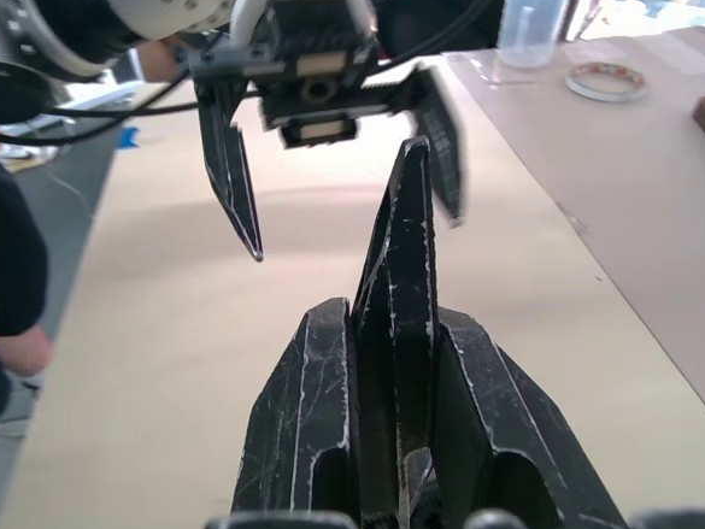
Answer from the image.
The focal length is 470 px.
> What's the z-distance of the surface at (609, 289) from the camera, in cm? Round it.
Looks like 34 centimeters.
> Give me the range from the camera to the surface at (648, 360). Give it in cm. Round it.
Around 29 centimeters.
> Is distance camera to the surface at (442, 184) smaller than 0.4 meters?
yes
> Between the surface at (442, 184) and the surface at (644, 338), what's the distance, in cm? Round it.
It comes to 21 centimeters.
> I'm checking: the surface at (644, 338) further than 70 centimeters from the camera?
no
